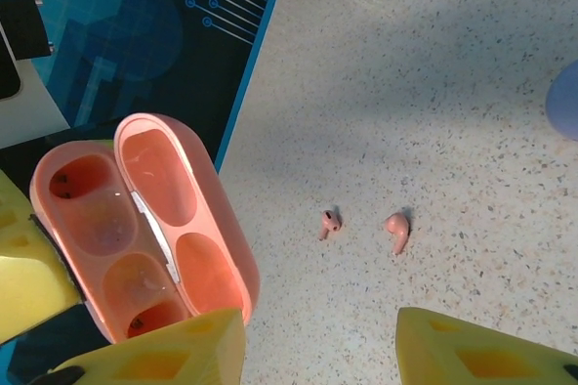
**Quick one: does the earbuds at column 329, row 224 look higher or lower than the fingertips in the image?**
higher

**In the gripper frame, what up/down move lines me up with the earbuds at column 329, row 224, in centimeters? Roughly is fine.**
down 12

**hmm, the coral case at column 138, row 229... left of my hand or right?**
left

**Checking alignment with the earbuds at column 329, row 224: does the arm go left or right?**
right

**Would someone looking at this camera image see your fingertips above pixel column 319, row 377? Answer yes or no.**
yes

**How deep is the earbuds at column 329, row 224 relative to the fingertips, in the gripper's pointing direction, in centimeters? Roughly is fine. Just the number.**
24

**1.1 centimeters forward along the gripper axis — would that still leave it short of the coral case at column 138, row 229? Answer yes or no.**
yes

